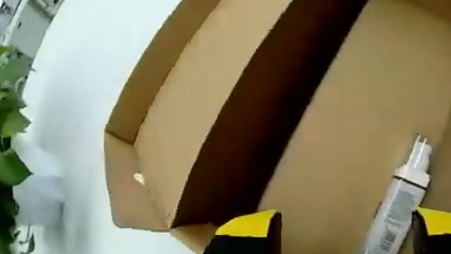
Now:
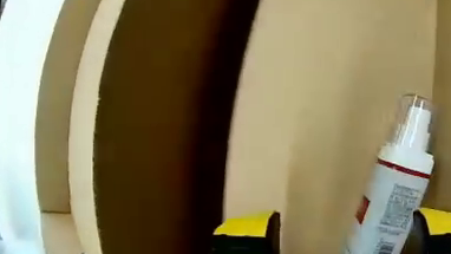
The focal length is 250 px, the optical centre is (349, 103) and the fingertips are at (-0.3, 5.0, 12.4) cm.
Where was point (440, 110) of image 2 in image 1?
[442, 149]
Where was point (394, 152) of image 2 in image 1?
[403, 170]
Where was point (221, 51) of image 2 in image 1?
[306, 75]
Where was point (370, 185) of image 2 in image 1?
[383, 189]
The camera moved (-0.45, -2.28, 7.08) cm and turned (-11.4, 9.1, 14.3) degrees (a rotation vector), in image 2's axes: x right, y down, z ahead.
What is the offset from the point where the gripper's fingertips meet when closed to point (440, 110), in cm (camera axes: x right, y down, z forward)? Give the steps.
Match in image 1: (442, 149)
Lens distortion: too large to triangulate
Depth ≈ 14.7 cm
Right of the camera ≈ 5.6 cm
Down from the camera ≈ 0.4 cm
Offset = (right, down, depth) - fingertips = (5.6, 0.4, 14.7) - (-0.3, 5.0, 12.4) = (5.9, -4.6, 2.3) cm
Would closing now pinch that exact spot? no
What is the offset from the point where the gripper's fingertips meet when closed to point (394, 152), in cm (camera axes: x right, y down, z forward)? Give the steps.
Match in image 1: (403, 170)
Lens distortion: small
Without the rotation = (403, 170) rotated by (11.4, -9.1, -14.3) degrees = (370, 108)
Parallax in y = 108 - 152 = -44 px
Pixels from centre = 108 - 103 = 5 px
Depth = (focal length × move down - pixels from centre × move ahead) / parallax = (250 × (-2.28) - 5 × 7.08) / (-44) = (-570 - 35.4) / (-44) = -605.4 / (-44) = 13.8 cm
Right of the camera ≈ 2.6 cm
Down from the camera ≈ 2.8 cm
Offset = (right, down, depth) - fingertips = (2.6, 2.8, 13.8) - (-0.3, 5.0, 12.4) = (2.9, -2.2, 1.4) cm
Would closing now pinch that exact spot? no
